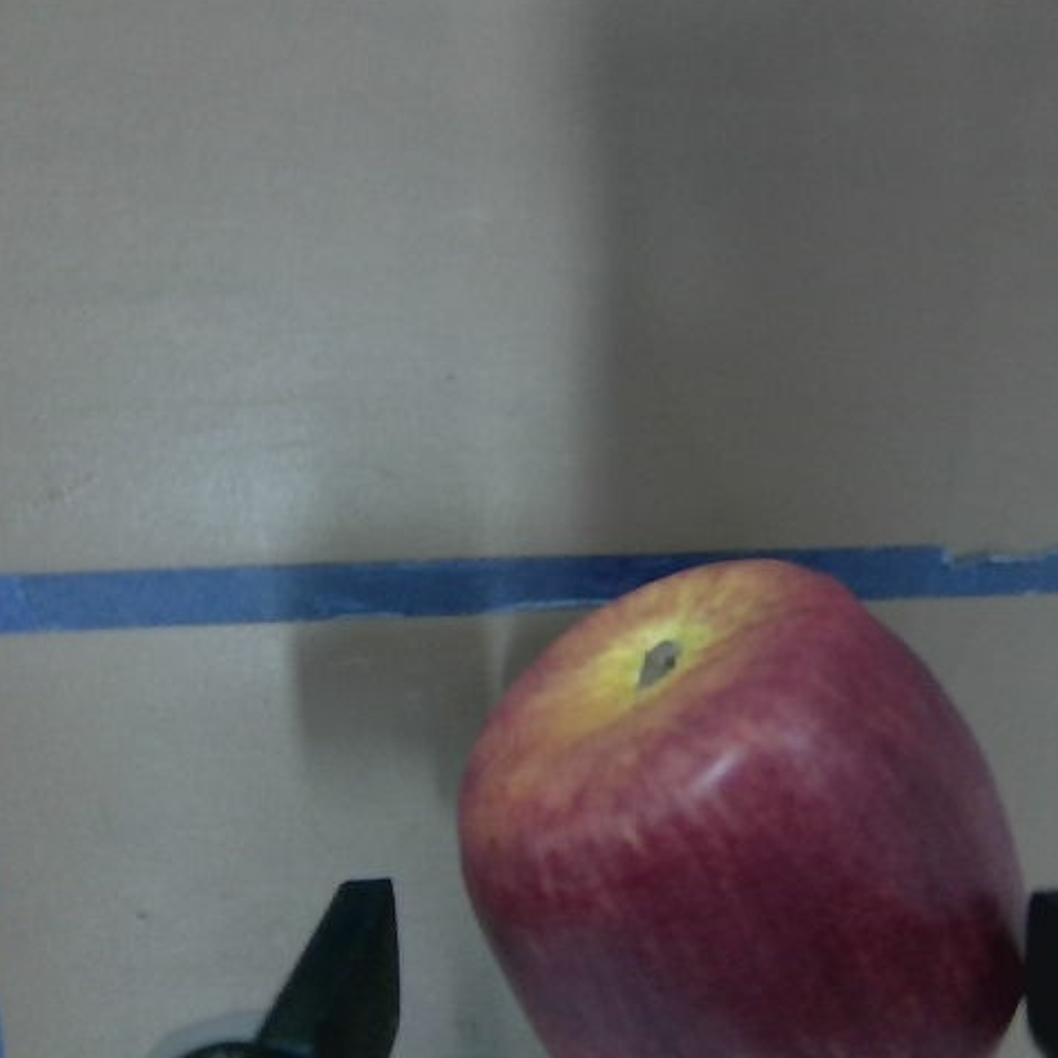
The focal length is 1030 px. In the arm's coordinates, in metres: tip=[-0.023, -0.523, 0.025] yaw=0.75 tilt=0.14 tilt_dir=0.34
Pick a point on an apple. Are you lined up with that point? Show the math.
Apple: at (739, 851)
Spot straight below the gripper: (704, 897)
Offset right in the image ≈ -0.002 m
Offset up in the image ≈ 0.023 m
Image right, in the arm's axes = (cos(yaw), sin(yaw)) = (cos(0.75), sin(0.75)) = (0.732, 0.682)
Image up, in the arm's axes = (-sin(yaw), cos(yaw)) = (-0.682, 0.732)
Move = offset right × image right + offset up × image up = -0.002 × (0.732, 0.682) + 0.023 × (-0.682, 0.732) = (-0.017, 0.015) m
New position = tip + move = (-0.023, -0.523) + (-0.017, 0.015) = (-0.040, -0.508) m
Distance to move = √((-0.017)² + 0.015²) = 0.023 m
Lined up (within 0.02 m)? 0.023 ≥ 0.02, so no
